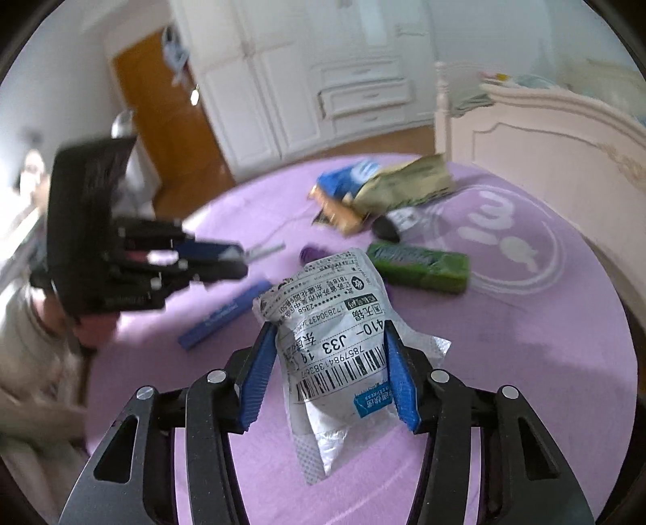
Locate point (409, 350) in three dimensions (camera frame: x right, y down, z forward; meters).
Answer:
(0.033, 0.032, 0.091)

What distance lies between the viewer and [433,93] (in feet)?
6.259

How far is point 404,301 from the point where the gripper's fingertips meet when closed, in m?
0.078

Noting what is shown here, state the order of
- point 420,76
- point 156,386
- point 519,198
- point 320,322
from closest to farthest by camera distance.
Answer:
point 320,322 → point 156,386 → point 519,198 → point 420,76

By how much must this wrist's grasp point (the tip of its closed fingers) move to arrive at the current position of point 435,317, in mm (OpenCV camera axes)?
(77, -2, 35)

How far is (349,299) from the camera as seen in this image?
11.5 centimetres

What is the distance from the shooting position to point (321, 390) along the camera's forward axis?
0.098 m

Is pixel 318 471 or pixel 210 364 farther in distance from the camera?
pixel 210 364

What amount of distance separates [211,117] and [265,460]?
208.9 centimetres

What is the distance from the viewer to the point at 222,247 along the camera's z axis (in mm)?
192

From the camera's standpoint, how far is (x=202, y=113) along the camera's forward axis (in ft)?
7.171

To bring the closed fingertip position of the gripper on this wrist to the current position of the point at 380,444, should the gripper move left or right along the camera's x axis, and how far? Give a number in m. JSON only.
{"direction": "right", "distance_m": 0.030}

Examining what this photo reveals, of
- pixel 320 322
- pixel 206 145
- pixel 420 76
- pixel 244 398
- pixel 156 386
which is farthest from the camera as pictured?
pixel 206 145

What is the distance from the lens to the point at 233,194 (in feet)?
1.224

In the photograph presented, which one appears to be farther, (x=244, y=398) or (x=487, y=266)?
(x=487, y=266)

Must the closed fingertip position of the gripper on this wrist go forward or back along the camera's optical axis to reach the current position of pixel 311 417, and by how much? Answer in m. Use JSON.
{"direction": "back", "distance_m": 0.034}

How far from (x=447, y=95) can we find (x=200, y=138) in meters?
2.636

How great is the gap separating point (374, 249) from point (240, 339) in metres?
0.129

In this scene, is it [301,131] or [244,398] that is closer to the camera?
[244,398]

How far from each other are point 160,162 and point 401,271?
3309 millimetres

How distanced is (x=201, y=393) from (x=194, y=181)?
2907 mm

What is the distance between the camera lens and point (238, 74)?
1371mm

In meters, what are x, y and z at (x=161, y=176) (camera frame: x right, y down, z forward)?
(-2.064, -1.172, 2.503)

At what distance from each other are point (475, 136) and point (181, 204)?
2317mm

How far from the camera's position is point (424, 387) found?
7.1 cm

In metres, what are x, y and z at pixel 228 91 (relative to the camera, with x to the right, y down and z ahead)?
(-0.729, -1.344, 1.440)

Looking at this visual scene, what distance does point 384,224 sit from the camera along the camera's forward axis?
0.746 feet
